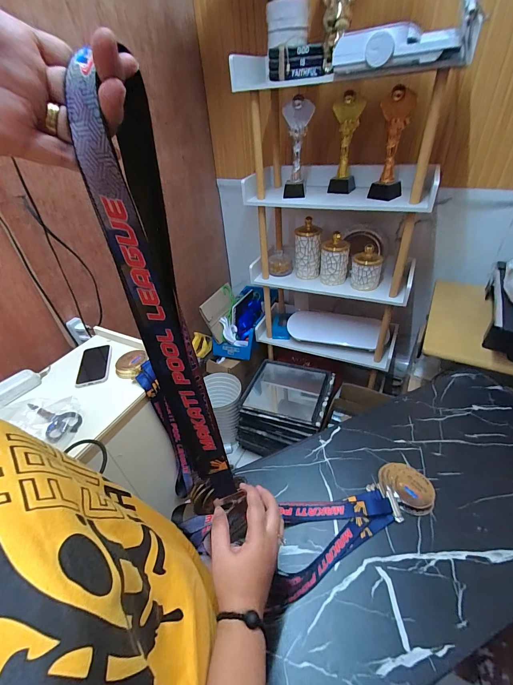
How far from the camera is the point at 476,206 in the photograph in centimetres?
113.7

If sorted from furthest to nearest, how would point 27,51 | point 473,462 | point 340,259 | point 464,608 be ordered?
point 340,259
point 473,462
point 464,608
point 27,51

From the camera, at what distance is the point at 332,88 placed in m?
0.896

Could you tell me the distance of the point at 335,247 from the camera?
44.41 inches

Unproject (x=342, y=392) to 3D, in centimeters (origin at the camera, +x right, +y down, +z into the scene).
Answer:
(40.6, 23.6, 145.2)

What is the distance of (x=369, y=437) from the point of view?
27.71 inches

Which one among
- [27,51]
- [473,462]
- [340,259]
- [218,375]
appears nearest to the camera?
[27,51]

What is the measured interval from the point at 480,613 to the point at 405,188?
3.793ft

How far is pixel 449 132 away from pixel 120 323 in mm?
1383

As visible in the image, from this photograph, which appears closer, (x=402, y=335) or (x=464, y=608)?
(x=464, y=608)

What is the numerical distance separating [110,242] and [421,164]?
38.23 inches

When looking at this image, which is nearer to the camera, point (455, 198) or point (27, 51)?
point (27, 51)

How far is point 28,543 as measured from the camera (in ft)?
0.549

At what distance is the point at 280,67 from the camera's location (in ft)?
2.740

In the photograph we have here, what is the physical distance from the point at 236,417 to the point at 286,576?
0.860 metres

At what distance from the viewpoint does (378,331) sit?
4.199ft

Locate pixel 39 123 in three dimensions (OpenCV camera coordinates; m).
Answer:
(-0.128, -0.129, 0.181)

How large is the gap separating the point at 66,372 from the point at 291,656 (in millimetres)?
744

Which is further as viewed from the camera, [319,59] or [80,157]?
[319,59]

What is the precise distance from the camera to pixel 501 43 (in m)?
0.920

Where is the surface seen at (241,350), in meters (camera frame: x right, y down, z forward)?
(-0.071, 0.039, 1.447)

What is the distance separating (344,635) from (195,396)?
44.6 centimetres

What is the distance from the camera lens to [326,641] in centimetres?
44.6
